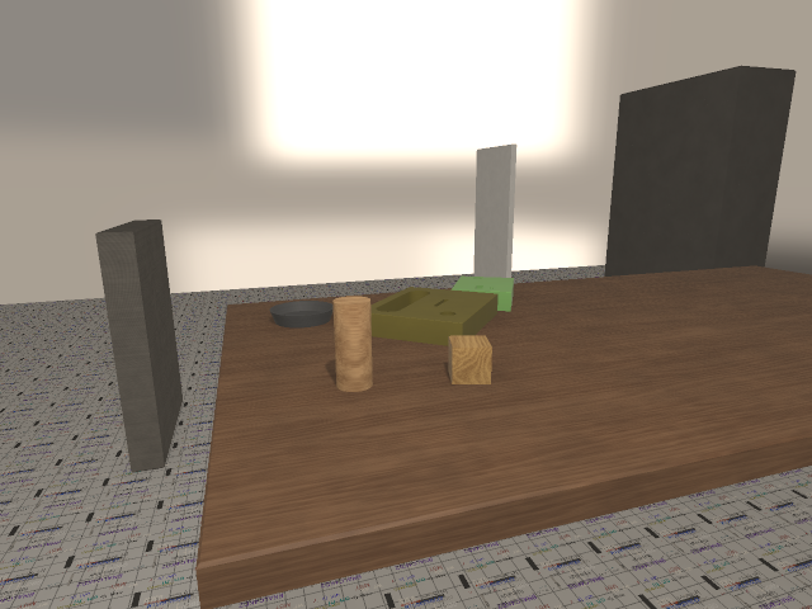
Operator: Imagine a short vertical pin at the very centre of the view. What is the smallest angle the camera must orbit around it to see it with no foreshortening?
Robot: 14 degrees
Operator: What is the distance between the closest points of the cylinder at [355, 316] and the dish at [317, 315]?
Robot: 7.8 in
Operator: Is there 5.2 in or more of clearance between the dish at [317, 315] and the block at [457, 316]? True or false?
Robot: False
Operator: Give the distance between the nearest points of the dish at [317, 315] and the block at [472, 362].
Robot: 9.3 in
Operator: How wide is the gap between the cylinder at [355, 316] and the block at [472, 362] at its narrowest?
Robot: 3.1 in
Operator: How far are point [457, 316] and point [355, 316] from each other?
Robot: 7.8 in
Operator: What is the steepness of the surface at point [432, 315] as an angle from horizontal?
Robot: 2 degrees
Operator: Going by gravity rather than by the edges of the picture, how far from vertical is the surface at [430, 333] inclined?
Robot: 0 degrees
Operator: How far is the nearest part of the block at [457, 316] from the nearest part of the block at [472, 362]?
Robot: 2.9 in
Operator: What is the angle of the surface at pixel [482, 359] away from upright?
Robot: 0 degrees
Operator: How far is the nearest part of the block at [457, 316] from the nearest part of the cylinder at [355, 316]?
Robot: 5.2 in
